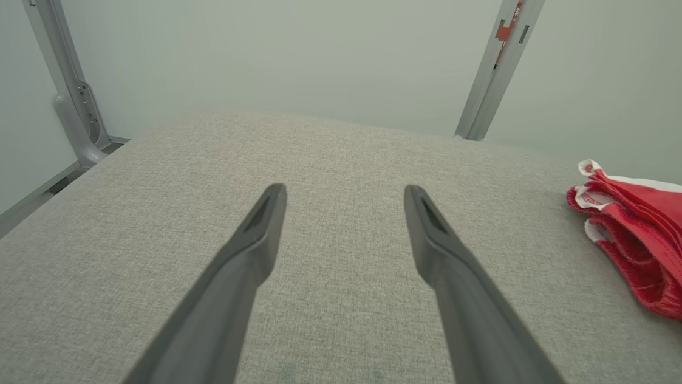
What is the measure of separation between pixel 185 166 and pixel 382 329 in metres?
0.247

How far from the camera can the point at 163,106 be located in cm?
78.1

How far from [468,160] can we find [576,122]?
1.722 feet

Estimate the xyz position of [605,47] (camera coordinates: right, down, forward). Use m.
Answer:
(0.546, -0.298, 0.585)

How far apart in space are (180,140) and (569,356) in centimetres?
40.6

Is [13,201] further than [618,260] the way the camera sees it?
Yes

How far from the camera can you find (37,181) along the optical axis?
0.638 meters

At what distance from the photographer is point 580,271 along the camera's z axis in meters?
0.237

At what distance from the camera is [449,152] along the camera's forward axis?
0.379m

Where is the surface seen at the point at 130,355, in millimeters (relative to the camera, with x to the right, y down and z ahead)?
(-118, 92, 163)

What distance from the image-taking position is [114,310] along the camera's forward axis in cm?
18.1

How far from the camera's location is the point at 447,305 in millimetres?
76

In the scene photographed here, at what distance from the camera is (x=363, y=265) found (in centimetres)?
22.2

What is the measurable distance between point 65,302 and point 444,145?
407 millimetres

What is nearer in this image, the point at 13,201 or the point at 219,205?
the point at 219,205

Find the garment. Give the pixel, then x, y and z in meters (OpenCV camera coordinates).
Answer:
[658, 236], at (0.236, 0.033, 0.214)

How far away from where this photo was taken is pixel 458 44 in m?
0.613

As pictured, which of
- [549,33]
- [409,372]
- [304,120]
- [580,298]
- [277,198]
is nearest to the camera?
[277,198]
